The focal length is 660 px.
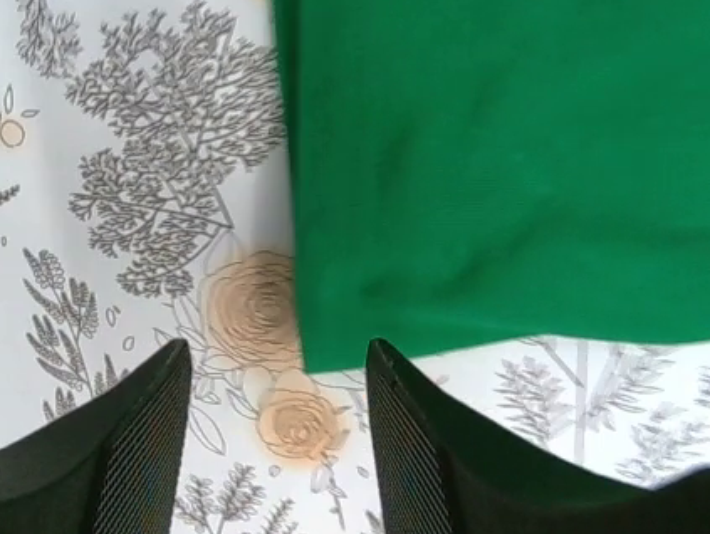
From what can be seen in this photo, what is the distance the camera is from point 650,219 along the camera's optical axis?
187 millimetres

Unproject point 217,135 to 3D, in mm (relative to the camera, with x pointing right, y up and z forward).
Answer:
(-38, 36, 179)

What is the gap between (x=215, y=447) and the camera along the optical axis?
218mm

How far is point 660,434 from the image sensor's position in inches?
8.56

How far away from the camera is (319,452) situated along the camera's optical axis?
0.719 feet

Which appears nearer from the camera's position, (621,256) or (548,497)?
(548,497)

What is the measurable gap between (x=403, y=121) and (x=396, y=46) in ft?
0.061

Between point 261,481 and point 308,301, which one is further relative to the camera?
point 261,481

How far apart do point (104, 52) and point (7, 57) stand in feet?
0.091

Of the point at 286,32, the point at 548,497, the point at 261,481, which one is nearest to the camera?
the point at 548,497

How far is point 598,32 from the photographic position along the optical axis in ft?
0.548

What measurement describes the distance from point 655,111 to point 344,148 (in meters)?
0.080

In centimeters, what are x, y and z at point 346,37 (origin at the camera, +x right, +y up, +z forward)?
(-0.2, 5.7, 16.4)

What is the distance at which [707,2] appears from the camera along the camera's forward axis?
166 millimetres

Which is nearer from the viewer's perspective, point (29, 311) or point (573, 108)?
point (573, 108)

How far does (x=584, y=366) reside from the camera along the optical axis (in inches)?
8.20

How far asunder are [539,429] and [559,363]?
2.4cm

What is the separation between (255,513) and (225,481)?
17 mm

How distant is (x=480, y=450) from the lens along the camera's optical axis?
0.285 ft

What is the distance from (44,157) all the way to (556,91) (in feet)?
0.459

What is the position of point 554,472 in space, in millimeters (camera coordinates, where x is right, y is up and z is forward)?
(23, -24, 78)

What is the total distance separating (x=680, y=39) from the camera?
0.170 metres

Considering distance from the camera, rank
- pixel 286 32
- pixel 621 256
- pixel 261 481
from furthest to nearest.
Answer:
1. pixel 261 481
2. pixel 621 256
3. pixel 286 32
